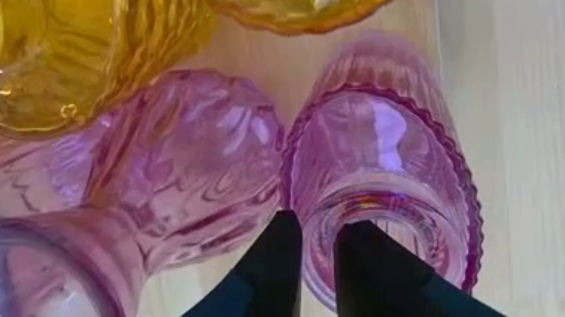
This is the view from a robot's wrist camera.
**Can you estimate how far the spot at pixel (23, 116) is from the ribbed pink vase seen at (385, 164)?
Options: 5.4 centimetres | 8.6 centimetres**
8.6 centimetres

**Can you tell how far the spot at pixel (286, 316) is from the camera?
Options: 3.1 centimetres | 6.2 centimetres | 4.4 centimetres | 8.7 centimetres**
6.2 centimetres

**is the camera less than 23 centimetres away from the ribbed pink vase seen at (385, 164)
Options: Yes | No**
Yes

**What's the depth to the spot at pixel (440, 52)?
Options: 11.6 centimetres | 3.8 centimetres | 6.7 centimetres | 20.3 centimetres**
20.3 centimetres

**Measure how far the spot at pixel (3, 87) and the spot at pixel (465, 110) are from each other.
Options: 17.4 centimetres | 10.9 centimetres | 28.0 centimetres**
17.4 centimetres

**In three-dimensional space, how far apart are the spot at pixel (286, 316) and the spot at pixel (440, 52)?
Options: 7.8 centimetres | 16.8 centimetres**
16.8 centimetres

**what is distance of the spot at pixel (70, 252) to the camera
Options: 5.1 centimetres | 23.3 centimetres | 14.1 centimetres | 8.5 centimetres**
8.5 centimetres

